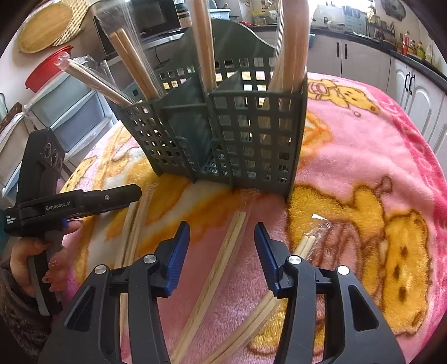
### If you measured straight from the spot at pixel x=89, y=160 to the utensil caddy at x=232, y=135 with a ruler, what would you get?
38.1 centimetres

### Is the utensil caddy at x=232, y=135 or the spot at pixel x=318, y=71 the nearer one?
the utensil caddy at x=232, y=135

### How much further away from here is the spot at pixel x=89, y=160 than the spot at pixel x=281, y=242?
23.0 centimetres

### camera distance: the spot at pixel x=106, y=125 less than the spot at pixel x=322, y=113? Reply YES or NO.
NO

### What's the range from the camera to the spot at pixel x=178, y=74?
16.6 centimetres

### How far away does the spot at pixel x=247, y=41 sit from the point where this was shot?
11.5 centimetres

